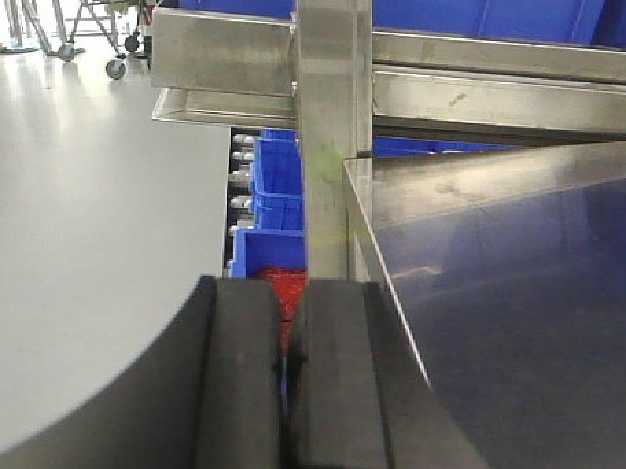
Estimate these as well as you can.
Question: Determine whether the surface at 210,298 or the surface at 3,414 is closer to the camera.
Options: the surface at 3,414 | the surface at 210,298
Answer: the surface at 210,298

Question: Say which is nearer to the lens: the surface at 313,377 or the surface at 305,22.
Options: the surface at 305,22 | the surface at 313,377
Answer: the surface at 313,377

Question: distance camera the surface at 146,317
Options: 1.61 m | 2.27 m
Answer: 1.61 m

Question: The surface at 78,253 is how far from the camera?
Options: 13.80 m | 7.12 m | 1.90 m | 3.67 m
Answer: 1.90 m

Question: What distance separates the surface at 137,321 from the camera?
Options: 1.59 m | 2.43 m
Answer: 1.59 m

Question: Please determine how far apart the surface at 3,414 and the surface at 78,253 are.
Options: 1.03 m | 0.65 m
Answer: 0.65 m

